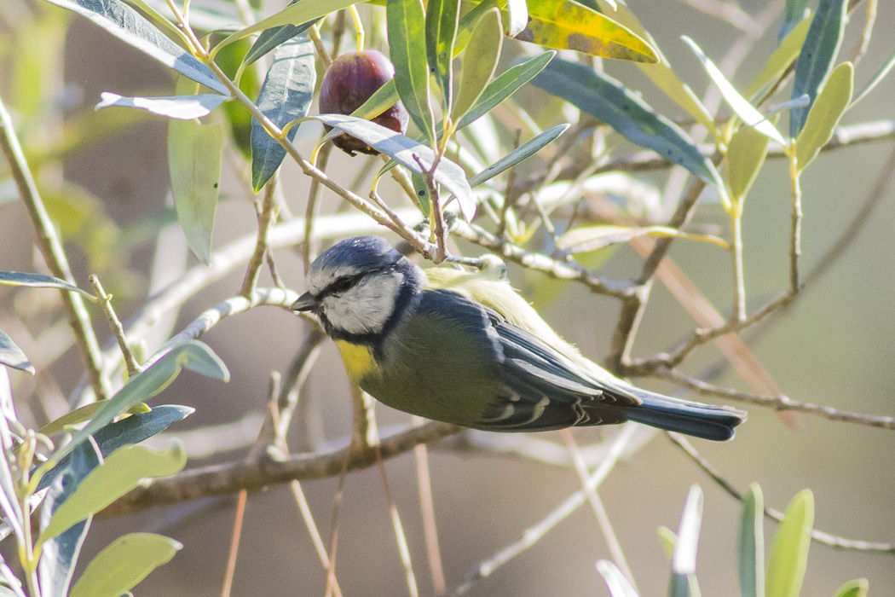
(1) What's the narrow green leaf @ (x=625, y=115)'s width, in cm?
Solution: 1.0 cm
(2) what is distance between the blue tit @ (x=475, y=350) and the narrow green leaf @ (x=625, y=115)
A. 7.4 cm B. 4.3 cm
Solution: A
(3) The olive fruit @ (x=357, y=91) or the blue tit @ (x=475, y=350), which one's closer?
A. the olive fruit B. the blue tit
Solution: A
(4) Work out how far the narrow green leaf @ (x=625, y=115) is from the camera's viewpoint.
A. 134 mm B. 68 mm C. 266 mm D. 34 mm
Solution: C
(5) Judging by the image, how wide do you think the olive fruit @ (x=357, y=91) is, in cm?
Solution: 2.2 cm
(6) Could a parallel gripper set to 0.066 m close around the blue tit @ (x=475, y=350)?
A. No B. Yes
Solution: B
